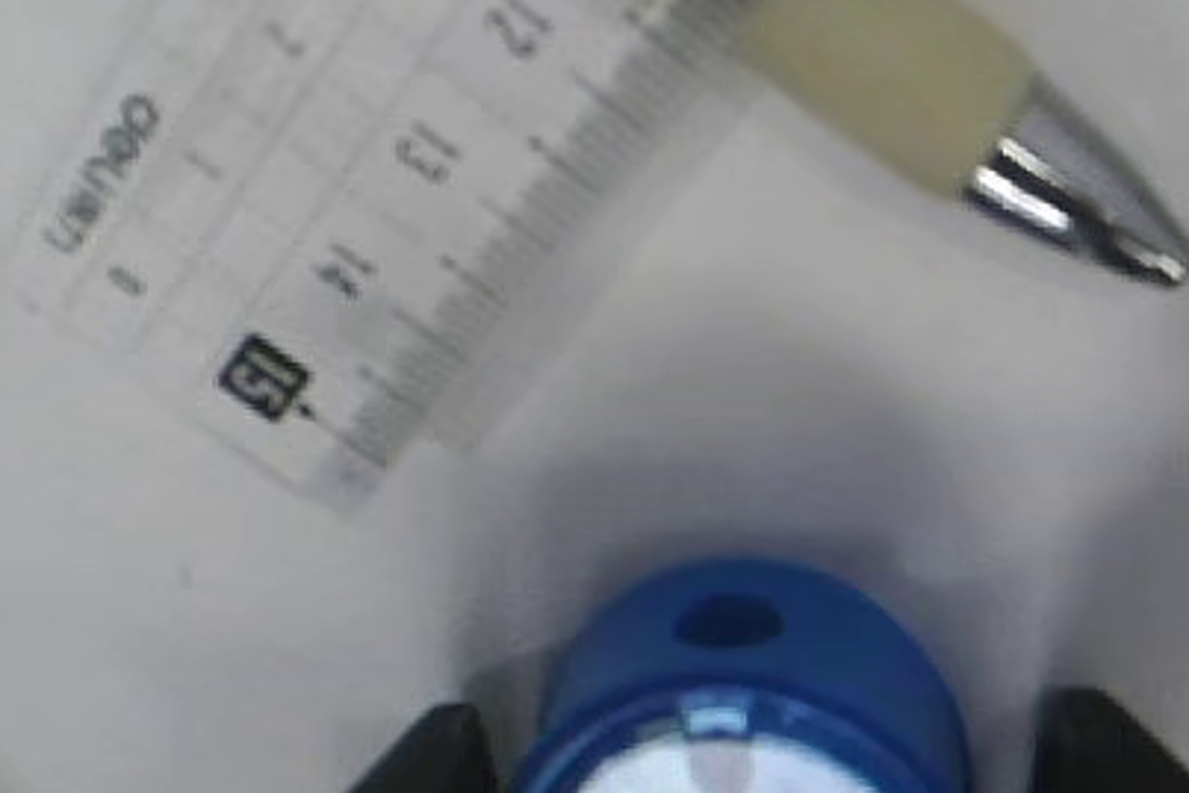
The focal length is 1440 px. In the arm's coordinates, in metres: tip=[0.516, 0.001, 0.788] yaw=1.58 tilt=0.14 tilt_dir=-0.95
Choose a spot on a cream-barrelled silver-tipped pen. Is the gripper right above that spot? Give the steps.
Cream-barrelled silver-tipped pen: pixel (957, 98)
Where the gripper would land: (755, 742)
Gap right in the image ≈ 0.013 m
Gap up in the image ≈ 0.056 m
Image right, in the arm's axes = (cos(yaw), sin(yaw)) = (cos(1.58), sin(1.58)) = (-0.009, 1.000)
Image up, in the arm's axes = (-sin(yaw), cos(yaw)) = (-1.000, -0.009)
Move = gap right · image right + gap up · image up = 0.013 · (-0.009, 1.000) + 0.056 · (-1.000, -0.009) = (-0.056, 0.012) m
Target = tip + move = (0.516, 0.001) + (-0.056, 0.012) = (0.460, 0.013) m
Distance to move = √((-0.056)² + 0.012²) = 0.057 m
Lined up (within 0.02 m)? 0.057 ≥ 0.02, so no
